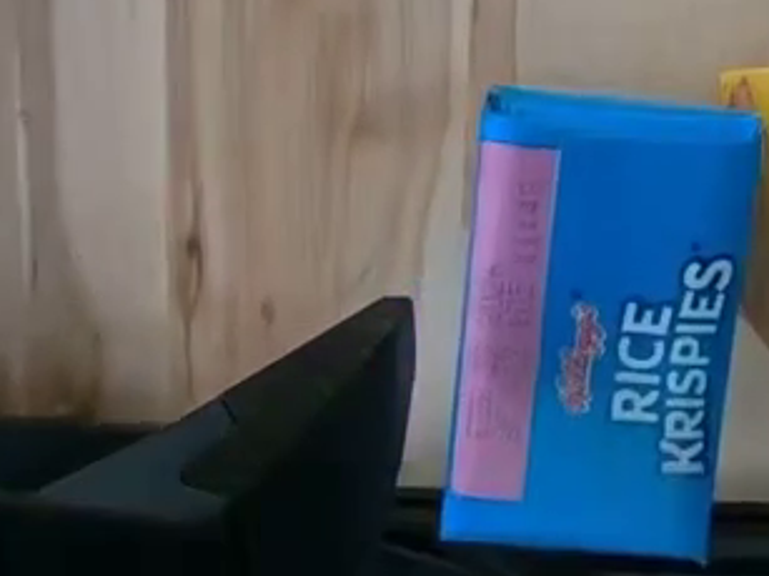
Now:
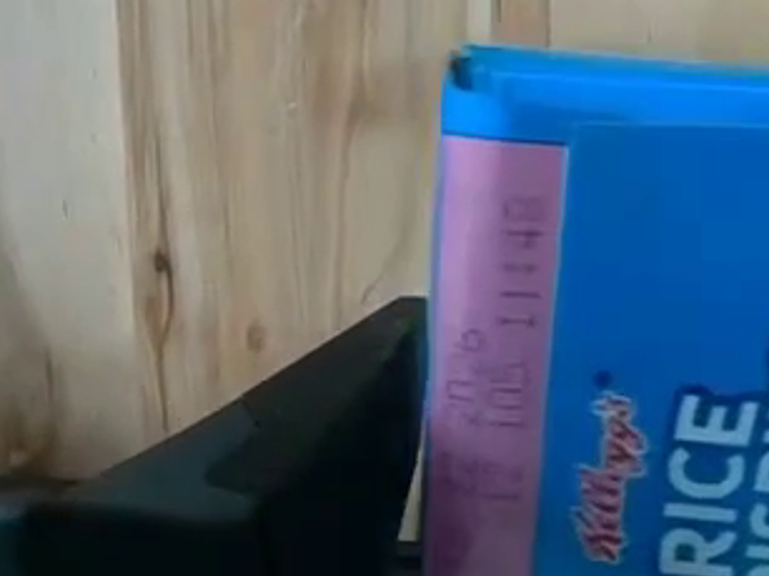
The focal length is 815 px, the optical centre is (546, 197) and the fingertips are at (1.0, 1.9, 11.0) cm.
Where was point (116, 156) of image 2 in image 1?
[160, 159]
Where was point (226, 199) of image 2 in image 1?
[249, 195]
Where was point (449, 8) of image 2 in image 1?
[436, 47]
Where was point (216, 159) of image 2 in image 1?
[242, 163]
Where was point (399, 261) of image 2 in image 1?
[390, 248]
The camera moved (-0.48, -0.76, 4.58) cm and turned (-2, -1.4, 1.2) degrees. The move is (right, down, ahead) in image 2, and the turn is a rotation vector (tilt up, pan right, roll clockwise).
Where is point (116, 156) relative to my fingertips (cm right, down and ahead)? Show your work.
Same point in image 1: (160, 159)
Lens distortion: small
Without the rotation = (160, 159) rotated by (2, 1.4, -1.2) degrees = (182, 139)
Disparity in x = 182 - 116 = 66 px
Pixels from centre = 182 - 546 = -364 px
Depth = (focal length * move right - pixels from centre * move ahead) / disparity = (815 * (-0.48) - (-364) * 4.58) / 66 = (-391.2 - (-1667.12)) / 66 = 1275.92 / 66 = 19.3 cm
Right of the camera = (x - centre x) * depth / focal length = (116 - 546) * 19.3 / 815 = -10.2 cm
Down from the camera = (y - centre y) * depth / focal length = (156 - 197) * 19.3 / 815 = -1.0 cm
From the fingertips = (right, down, depth) - fingertips = (-10.2, -1.0, 19.3) - (1.0, 1.9, 11.0) = (-11.2, -2.9, 8.3) cm
If I closed now, would that point be between the fingertips? no
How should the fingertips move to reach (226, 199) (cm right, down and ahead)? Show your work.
Same point in image 1: (249, 195)
Lens distortion: small
Without the rotation = (249, 195) rotated by (2, 1.4, -1.2) degrees = (271, 173)
Disparity in x = 271 - 226 = 45 px
Pixels from centre = 271 - 546 = -275 px
Depth = (focal length * move right - pixels from centre * move ahead) / disparity = (815 * (-0.48) - (-275) * 4.58) / 45 = (-391.2 - (-1259.5)) / 45 = 868.3 / 45 = 19.3 cm
Right of the camera = (x - centre x) * depth / focal length = (226 - 546) * 19.3 / 815 = -7.6 cm
Down from the camera = (y - centre y) * depth / focal length = (199 - 197) * 19.3 / 815 = 0.0 cm
From the fingertips = (right, down, depth) - fingertips = (-7.6, 0.0, 19.3) - (1.0, 1.9, 11.0) = (-8.6, -1.9, 8.3) cm
If I closed now, would that point be between the fingertips? no
